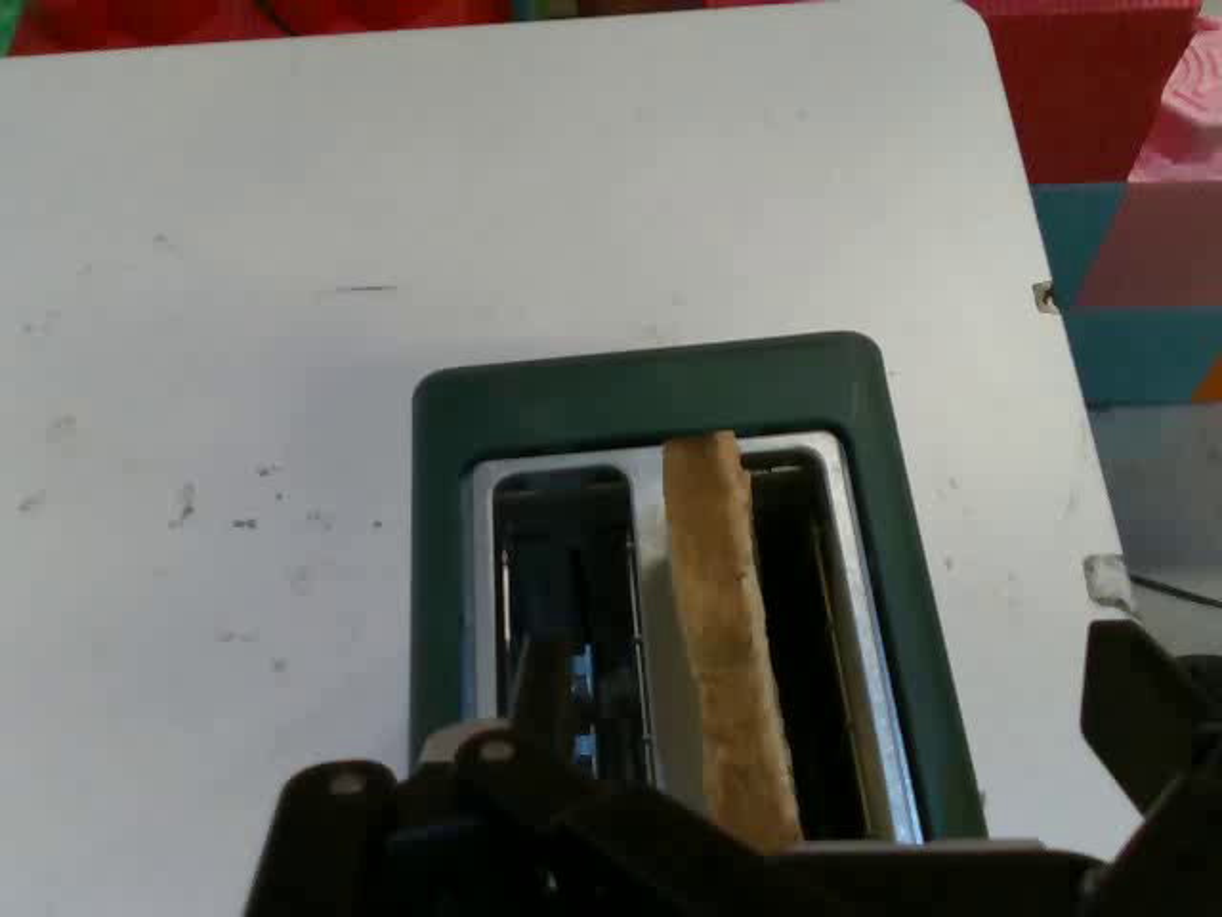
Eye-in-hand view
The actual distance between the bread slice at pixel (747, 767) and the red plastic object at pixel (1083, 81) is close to 741 mm.
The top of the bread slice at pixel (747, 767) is 217 mm above the table.
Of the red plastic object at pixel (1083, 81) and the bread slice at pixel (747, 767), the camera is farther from the red plastic object.
